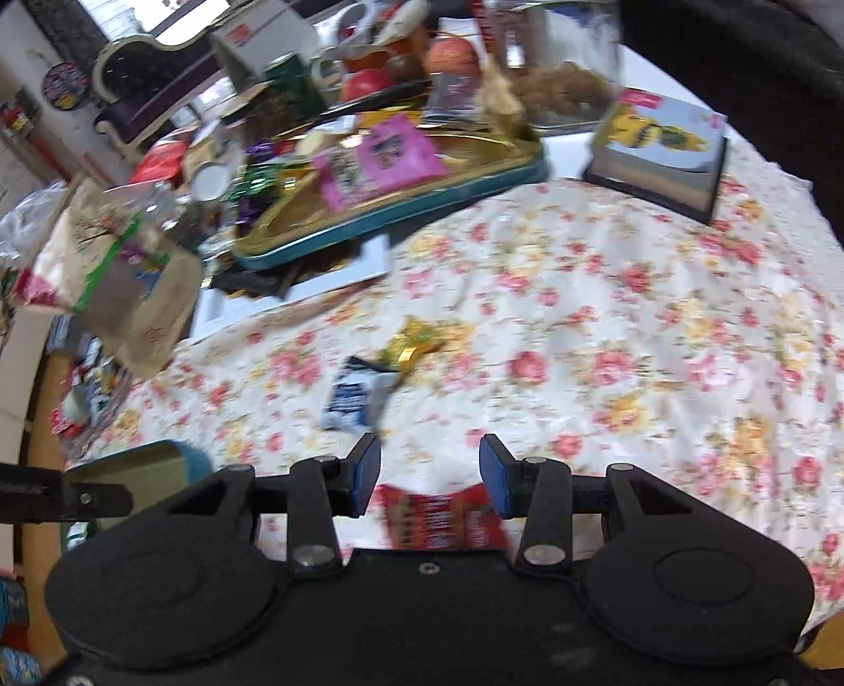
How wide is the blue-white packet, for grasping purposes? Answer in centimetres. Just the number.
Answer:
3.8
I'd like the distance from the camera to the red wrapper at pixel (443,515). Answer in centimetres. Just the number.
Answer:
20.0
